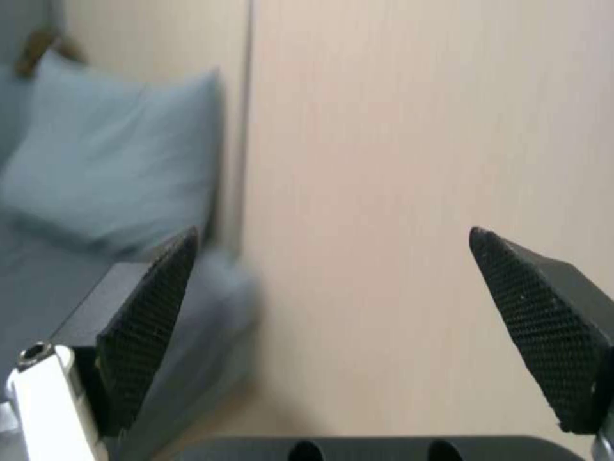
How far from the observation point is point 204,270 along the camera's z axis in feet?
2.019
